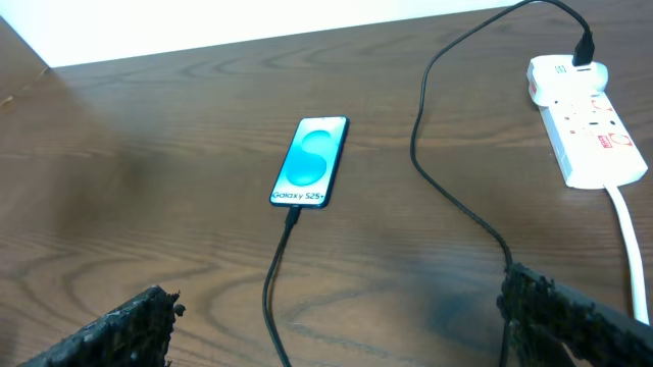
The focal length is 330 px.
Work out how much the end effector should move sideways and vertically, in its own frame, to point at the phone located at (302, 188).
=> Left: 2.8 cm, down: 10.8 cm.
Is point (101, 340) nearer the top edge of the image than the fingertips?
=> No.
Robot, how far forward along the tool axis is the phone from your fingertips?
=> 30.1 cm.
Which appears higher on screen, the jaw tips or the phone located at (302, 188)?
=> The phone located at (302, 188).
